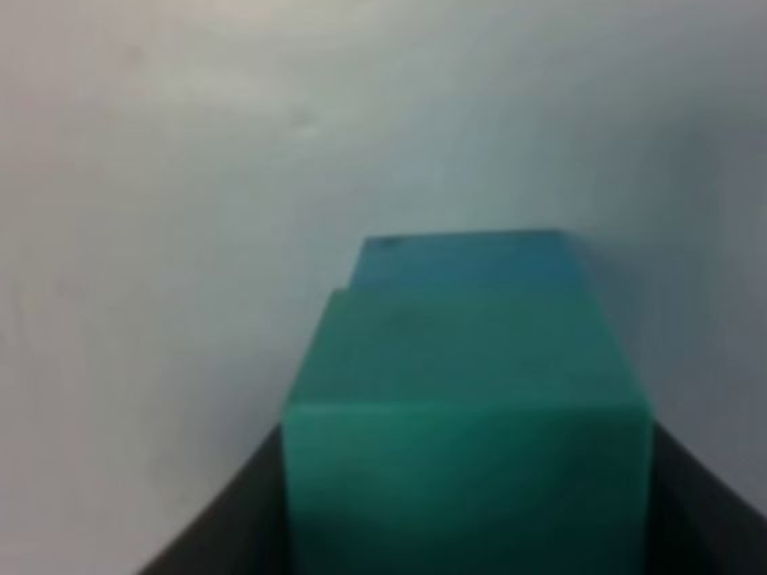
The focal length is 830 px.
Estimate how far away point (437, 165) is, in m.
0.17
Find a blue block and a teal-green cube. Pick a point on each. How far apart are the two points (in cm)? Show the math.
Blue block: at (524, 258), depth ≈ 16.2 cm
Teal-green cube: at (469, 428), depth ≈ 10.4 cm
Difference in the image plane ≈ 2.5 cm
Depth difference = 16.2 - 10.4 = 5.8 cm
Distance = sqrt(difference in the image plane^2 + depth difference^2) = sqrt(2.5^2 + 5.8^2) = 6.3 cm
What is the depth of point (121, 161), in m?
0.17
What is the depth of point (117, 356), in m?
0.18
